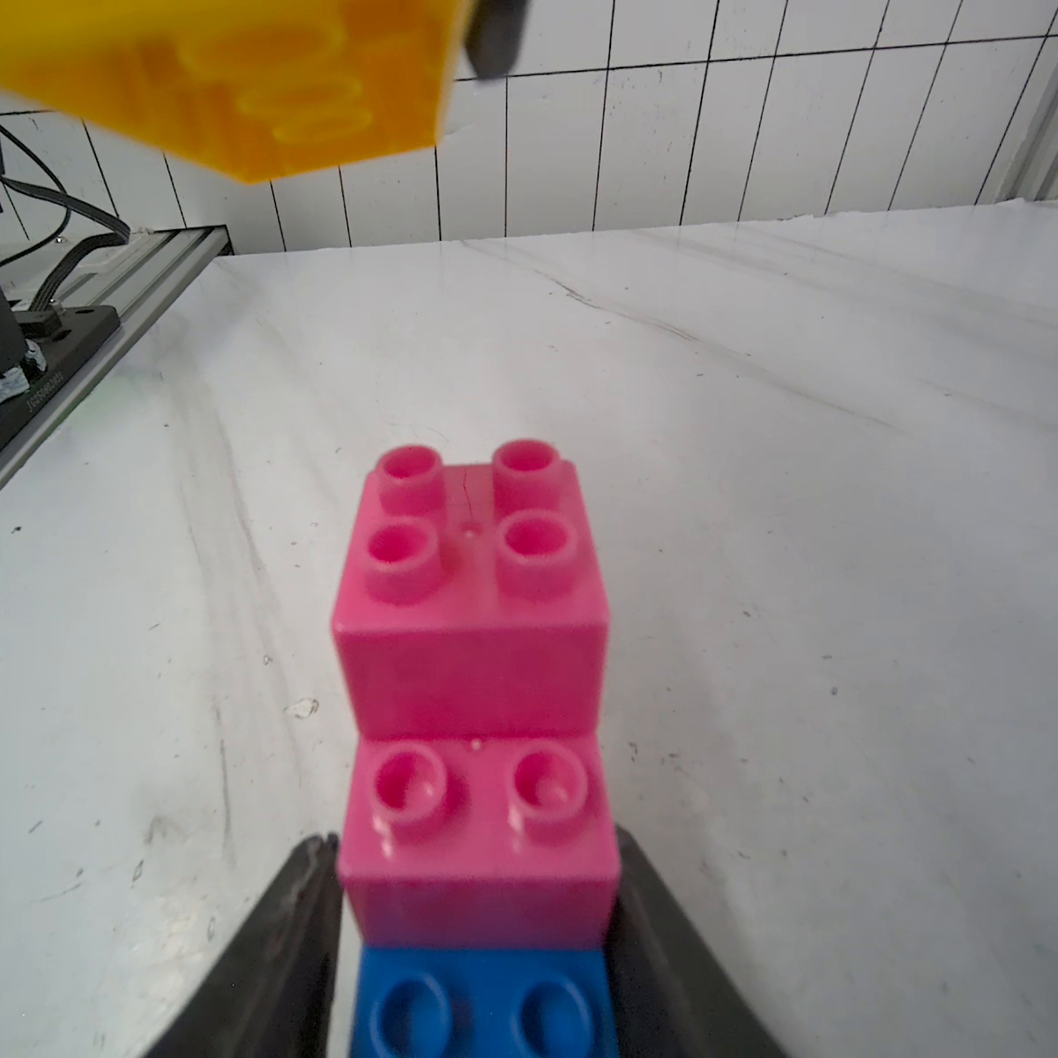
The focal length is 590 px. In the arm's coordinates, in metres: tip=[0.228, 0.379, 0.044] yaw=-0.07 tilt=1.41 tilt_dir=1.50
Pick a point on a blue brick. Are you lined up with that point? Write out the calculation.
Blue brick: at (444, 1004)
Going straight down, the gripper lands at: (462, 867)
Offset right in the picture ≈ -0.002 m
Offset up in the picture ≈ -0.020 m
Picture right, in the arm's axes = (cos(yaw), sin(yaw)) = (cos(-0.07), sin(-0.07)) = (0.998, -0.070)
Picture up, in the arm's axes = (-sin(yaw), cos(yaw)) = (0.070, 0.998)
Move = offset right * picture right + offset up * picture up = -0.002 * (0.998, -0.070) + (-0.020) * (0.070, 0.998) = (-0.003, -0.020) m
Goal = tip + move = (0.228, 0.379) + (-0.003, -0.020) = (0.225, 0.359) m
Length of the move = sqrt((-0.003)^2 + (-0.020)^2) = 0.02022 m
Lined up (within 0.02 m)? 0.02022 >= 0.02, so no
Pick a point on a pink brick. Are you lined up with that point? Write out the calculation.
Pink brick: at (480, 846)
Going straight down, the gripper lands at: (462, 867)
Offset right in the picture ≈ 0.002 m
Offset up in the picture ≈ -0.010 m (measured parallel to the ground, though from here the point appears above the landing spot)
Picture right, in the arm's axes = (cos(yaw), sin(yaw)) = (cos(-0.07), sin(-0.07)) = (0.998, -0.070)
Picture up, in the arm's axes = (-sin(yaw), cos(yaw)) = (0.070, 0.998)
Move = offset right * picture right + offset up * picture up = 0.002 * (0.998, -0.070) + (-0.010) * (0.070, 0.998) = (0.001, -0.010) m
Goal = tip + move = (0.228, 0.379) + (0.001, -0.010) = (0.229, 0.369) m
Length of the move = sqrt(0.001^2 + (-0.010)^2) = 0.010 m
Lined up (within 0.02 m)? 0.010 < 0.02, so yes
